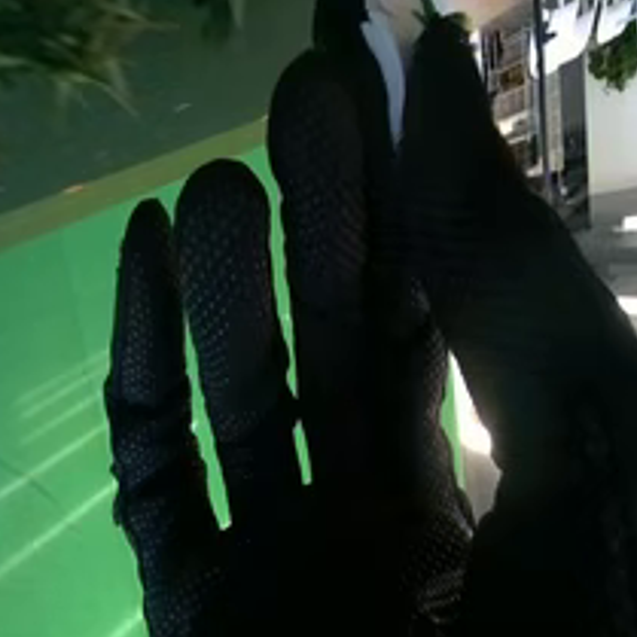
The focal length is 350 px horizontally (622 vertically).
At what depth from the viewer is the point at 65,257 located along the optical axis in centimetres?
65.2

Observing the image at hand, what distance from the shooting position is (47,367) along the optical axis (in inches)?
25.33

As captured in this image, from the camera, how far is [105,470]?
2.285 feet

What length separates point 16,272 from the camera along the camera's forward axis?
618 mm

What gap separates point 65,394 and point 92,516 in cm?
14.6

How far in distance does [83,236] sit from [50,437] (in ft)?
0.718

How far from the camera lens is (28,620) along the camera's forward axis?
0.641 metres

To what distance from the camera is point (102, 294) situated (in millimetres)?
683

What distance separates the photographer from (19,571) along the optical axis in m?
0.633

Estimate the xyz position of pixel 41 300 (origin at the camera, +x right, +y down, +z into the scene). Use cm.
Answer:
(-50.2, -1.9, 63.6)

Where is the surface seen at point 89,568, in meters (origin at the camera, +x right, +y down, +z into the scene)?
(-0.452, 0.278, 0.688)

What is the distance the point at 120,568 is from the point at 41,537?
14.0 centimetres

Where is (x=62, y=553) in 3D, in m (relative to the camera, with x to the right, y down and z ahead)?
(-0.486, 0.251, 0.664)

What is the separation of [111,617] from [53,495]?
18.2 centimetres

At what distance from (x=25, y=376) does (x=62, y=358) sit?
0.179 ft

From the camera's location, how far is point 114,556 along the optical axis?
71.0 centimetres

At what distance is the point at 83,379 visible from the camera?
67.3cm
